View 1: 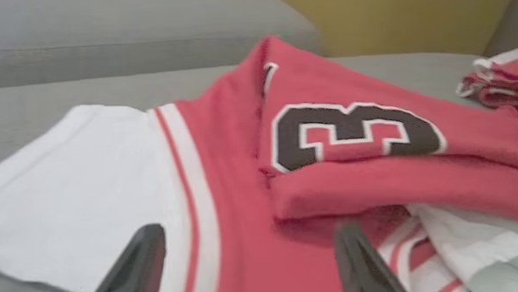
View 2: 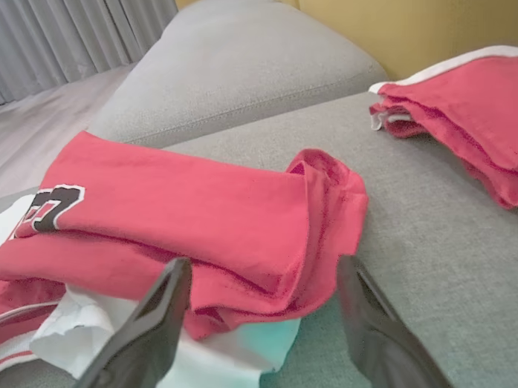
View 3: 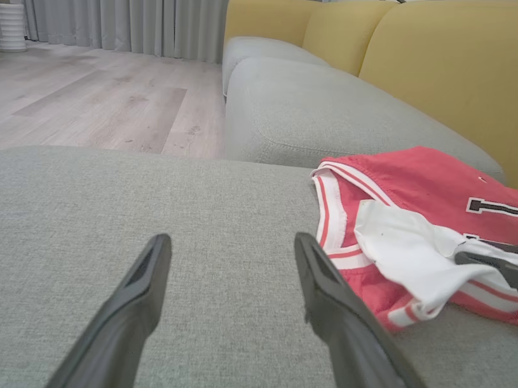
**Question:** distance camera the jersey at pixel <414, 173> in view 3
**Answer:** 0.293 m from the camera.

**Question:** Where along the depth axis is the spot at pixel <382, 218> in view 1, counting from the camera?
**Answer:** Approximately 0.209 m.

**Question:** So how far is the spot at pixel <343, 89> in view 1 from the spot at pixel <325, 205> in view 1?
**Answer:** Around 0.074 m, point to point.

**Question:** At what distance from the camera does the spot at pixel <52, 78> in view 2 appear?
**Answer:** 3.561 m or so.

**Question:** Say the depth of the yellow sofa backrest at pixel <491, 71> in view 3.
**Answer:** The yellow sofa backrest at pixel <491, 71> in view 3 sits about 0.830 m away.

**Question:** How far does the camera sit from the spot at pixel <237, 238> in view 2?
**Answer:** The camera is 0.163 m from the spot at pixel <237, 238> in view 2.

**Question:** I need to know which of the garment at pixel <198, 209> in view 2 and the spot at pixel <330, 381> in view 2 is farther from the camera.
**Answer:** The garment at pixel <198, 209> in view 2 is more distant.

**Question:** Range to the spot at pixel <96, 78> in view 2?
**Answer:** It's about 3.323 m away.

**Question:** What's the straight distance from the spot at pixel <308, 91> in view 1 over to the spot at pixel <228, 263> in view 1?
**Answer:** approx 0.106 m

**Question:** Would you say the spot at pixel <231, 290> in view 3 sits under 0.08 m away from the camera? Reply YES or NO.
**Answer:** NO.

